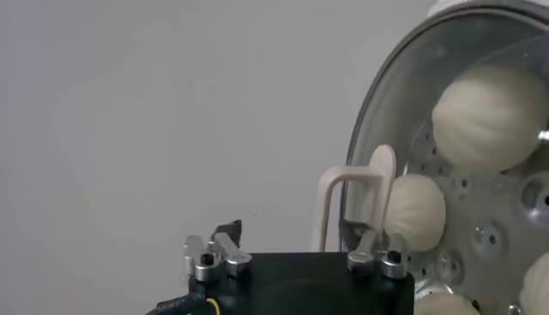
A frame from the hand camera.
Camera distance of point (64,171)?
Answer:
~502 mm.
How far do you reckon point (33,156) is from point (398,17)?
Answer:
~700 mm.
I need the actual distance from point (509,139) to point (169,60), not the on-screen one.
Answer:
~489 mm.
Say how far point (64,171) is from point (281,102).
Answer:
~410 mm.
the camera and point (509,139) less than 100 mm apart? True or false?
Answer:
False.
Distance of point (398,17) from the lens?
Answer:
~508 mm.
Depth to point (169,60), please.
Answer:
~492 mm.
